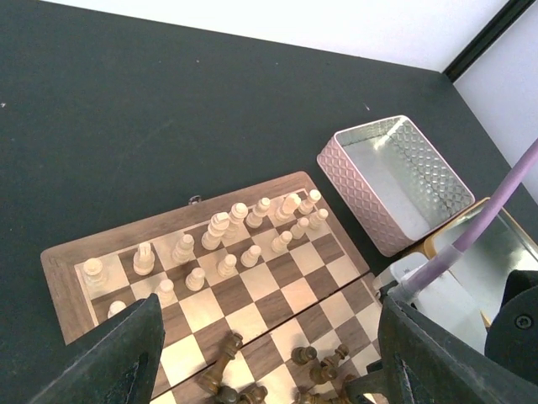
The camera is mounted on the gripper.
[request] With 35 centimetres more along my pointing direction, would I still be short of the board near (255, 300)? (Y/N)
[reply] N
[request] Relative to my fingertips, how far to the side is the board near (255, 300) in cm? Count right as positive.
[reply] -1.7
